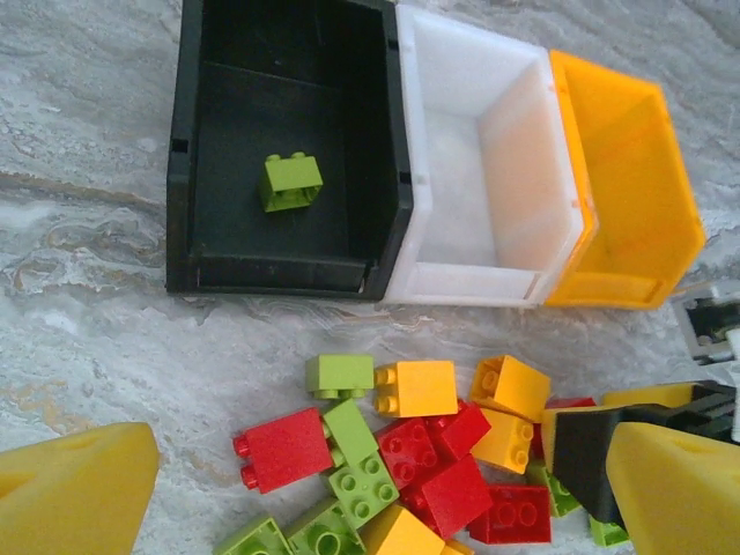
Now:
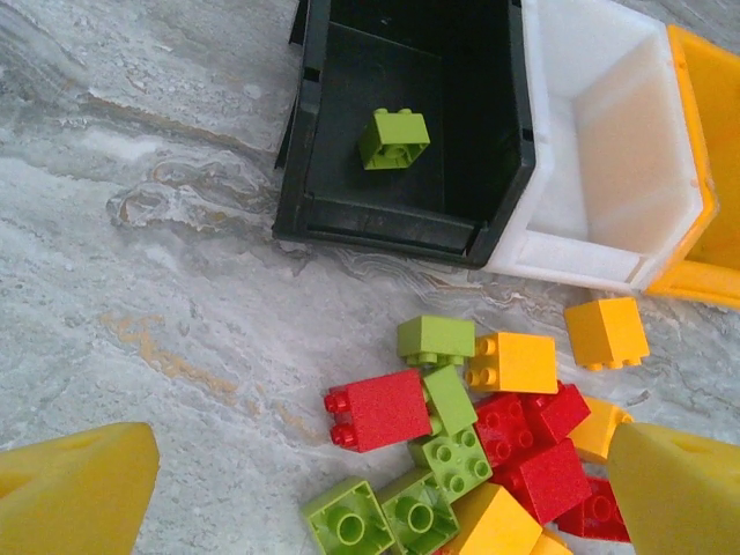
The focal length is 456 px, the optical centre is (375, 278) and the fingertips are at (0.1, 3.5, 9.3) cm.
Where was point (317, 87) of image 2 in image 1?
[186, 157]
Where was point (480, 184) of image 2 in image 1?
[371, 221]
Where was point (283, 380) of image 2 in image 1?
[192, 427]
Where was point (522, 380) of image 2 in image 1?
[421, 406]
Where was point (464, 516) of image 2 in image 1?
[369, 539]
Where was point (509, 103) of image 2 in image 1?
[389, 146]
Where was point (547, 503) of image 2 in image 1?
[449, 518]
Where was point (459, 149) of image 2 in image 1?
[356, 184]
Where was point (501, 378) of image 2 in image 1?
[401, 406]
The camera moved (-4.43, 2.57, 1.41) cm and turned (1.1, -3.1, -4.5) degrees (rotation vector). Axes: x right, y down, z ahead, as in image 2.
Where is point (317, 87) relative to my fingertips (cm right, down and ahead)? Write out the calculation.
Same point in image 1: (186, 157)
Lens distortion: small
Without the rotation = (186, 157) rotated by (-1.1, 3.1, 4.5) degrees = (225, 156)
Disparity in x = 225 − 317 = -92 px
Pixels from centre = 225 − 375 = -150 px
Depth = (focal length × move right − pixels from centre × move ahead) / disparity = (456 × (-4.43) − (-150) × 1.41) / (-92) = (-2020.08 − (-211.5)) / (-92) = -1808.58 / (-92) = 19.7 cm
Right of the camera = (x − centre x) × depth / focal length = (317 − 375) × 19.7 / 456 = -2.5 cm
Down from the camera = (y − centre y) × depth / focal length = (87 − 278) × 19.7 / 456 = -8.3 cm
Offset = (right, down, depth) − fingertips = (-2.5, -8.3, 19.7) − (0.1, 3.5, 9.3) = (-2.6, -11.8, 10.4) cm
Between the fingers? no
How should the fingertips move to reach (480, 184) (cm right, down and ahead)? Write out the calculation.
Same point in image 1: (371, 221)
Lens distortion: small
Without the rotation = (371, 221) rotated by (-1.1, 3.1, 4.5) degrees = (400, 231)
Disparity in x = 400 − 480 = -80 px
Pixels from centre = 400 − 375 = 25 px
Depth = (focal length × move right − pixels from centre × move ahead) / disparity = (456 × (-4.43) − 25 × 1.41) / (-80) = (-2020.08 − 35.25) / (-80) = -2055.33 / (-80) = 25.7 cm
Right of the camera = (x − centre x) × depth / focal length = (480 − 375) × 25.7 / 456 = 5.9 cm
Down from the camera = (y − centre y) × depth / focal length = (184 − 278) × 25.7 / 456 = -5.3 cm
Offset = (right, down, depth) − fingertips = (5.9, -5.3, 25.7) − (0.1, 3.5, 9.3) = (5.8, -8.8, 16.4) cm
Between the fingers? no
